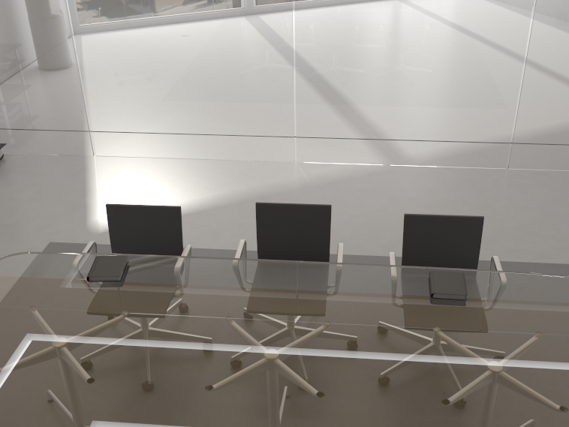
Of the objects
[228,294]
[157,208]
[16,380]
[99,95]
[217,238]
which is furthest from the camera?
[99,95]

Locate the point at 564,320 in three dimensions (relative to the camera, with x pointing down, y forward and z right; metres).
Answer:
(0.46, 2.86, 1.22)

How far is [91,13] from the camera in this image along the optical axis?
5599 mm

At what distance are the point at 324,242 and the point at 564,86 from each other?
2.94 m

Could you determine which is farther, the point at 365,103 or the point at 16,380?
the point at 365,103

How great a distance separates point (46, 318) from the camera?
296 cm

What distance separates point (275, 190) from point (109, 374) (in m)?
3.12

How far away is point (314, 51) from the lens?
5534mm

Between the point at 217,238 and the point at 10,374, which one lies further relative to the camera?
the point at 217,238

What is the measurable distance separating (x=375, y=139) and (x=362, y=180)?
16.4 inches

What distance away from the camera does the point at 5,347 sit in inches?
110

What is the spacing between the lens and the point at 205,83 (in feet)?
19.0

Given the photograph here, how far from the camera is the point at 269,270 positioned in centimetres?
325

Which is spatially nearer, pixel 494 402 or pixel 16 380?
pixel 494 402

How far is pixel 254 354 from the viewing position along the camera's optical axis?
271 centimetres

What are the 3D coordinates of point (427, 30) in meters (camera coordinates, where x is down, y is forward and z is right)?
(-1.46, 5.35, 1.14)

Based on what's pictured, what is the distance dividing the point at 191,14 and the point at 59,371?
11.9ft

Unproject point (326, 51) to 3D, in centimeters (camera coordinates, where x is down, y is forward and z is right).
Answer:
(-133, 552, 35)

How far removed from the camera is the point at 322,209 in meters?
3.66

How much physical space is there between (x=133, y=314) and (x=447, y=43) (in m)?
3.62

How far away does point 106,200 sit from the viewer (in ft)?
17.9

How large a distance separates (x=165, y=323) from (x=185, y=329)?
10cm

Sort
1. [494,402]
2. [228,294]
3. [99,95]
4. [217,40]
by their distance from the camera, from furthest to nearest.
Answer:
1. [99,95]
2. [217,40]
3. [228,294]
4. [494,402]
